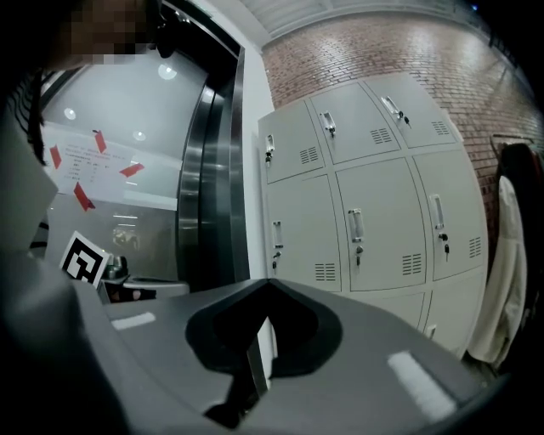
lockers position in the image: x=374, y=213
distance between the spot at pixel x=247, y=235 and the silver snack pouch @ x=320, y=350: no silver snack pouch visible
closest to lens, the spot at pixel x=377, y=268 or the spot at pixel x=210, y=138: the spot at pixel x=377, y=268
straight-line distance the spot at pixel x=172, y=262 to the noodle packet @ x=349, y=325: no noodle packet visible
